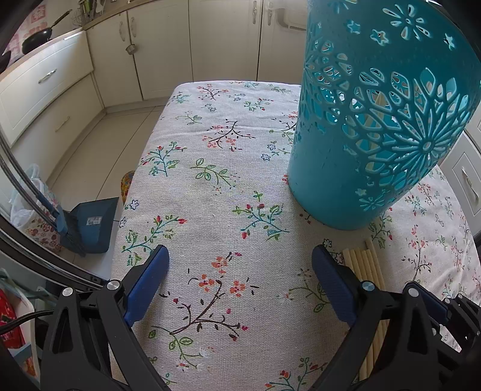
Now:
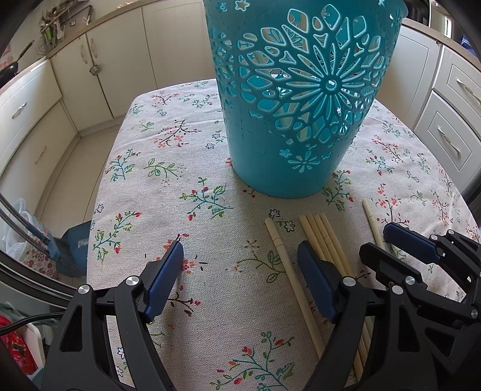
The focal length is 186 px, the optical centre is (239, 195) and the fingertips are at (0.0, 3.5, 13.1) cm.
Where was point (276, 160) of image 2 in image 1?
[348, 196]
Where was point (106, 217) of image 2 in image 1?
[141, 217]
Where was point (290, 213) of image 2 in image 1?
[340, 245]
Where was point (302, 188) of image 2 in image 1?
[356, 223]
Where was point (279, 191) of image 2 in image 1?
[335, 222]
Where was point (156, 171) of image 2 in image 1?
[206, 175]
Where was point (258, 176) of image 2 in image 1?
[323, 205]
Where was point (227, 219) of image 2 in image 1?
[283, 243]
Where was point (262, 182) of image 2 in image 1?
[323, 211]
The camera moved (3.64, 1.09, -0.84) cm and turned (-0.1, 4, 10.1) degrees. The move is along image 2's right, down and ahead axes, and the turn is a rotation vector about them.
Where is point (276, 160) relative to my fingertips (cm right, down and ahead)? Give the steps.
Same point in image 1: (348, 196)
Lens distortion: too large to triangulate
Depth by eye ≈ 11.3 cm
Right of the camera = (x - centre x) · depth / focal length = (276 - 239) · 11.3 / 186 = 2.2 cm
Down from the camera = (y - centre y) · depth / focal length = (160 - 195) · 11.3 / 186 = -2.1 cm
Offset = (right, down, depth) - fingertips = (2.2, -2.1, 11.3) - (0.0, 3.5, 13.1) = (2.2, -5.6, -1.8) cm
Between the fingers? no
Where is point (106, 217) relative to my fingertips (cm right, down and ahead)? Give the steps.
Same point in image 1: (141, 217)
Lens distortion: too large to triangulate
Depth by eye ≈ 13.2 cm
Right of the camera ≈ -11.8 cm
Down from the camera ≈ 2.0 cm
Offset = (right, down, depth) - fingertips = (-11.8, 2.0, 13.2) - (0.0, 3.5, 13.1) = (-11.8, -1.5, 0.1) cm
Between the fingers? no
